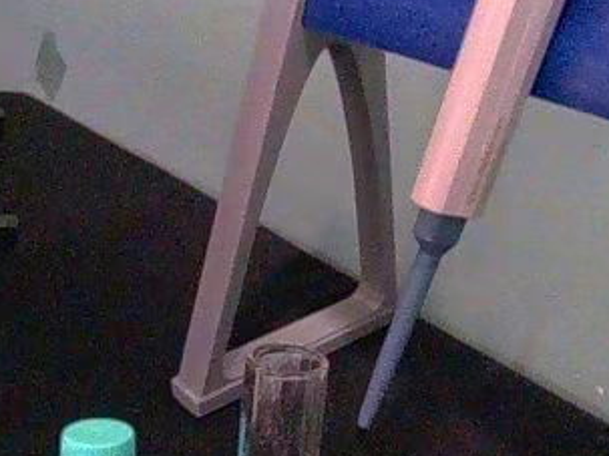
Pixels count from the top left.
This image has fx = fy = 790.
What's the range from the camera to the spot at <69, 83> (cm)? 80.7 centimetres
Depth estimate for the spot at <49, 119>, please. Answer in cm. 80.8 centimetres
camera to the spot at <402, 378> distance pls
Answer in cm. 46.7 centimetres
i need the depth for the spot at <27, 306>
Answer in cm. 50.4 centimetres
What's the distance to the spot at <479, 294> from the camera position (cm)? 48.9 centimetres
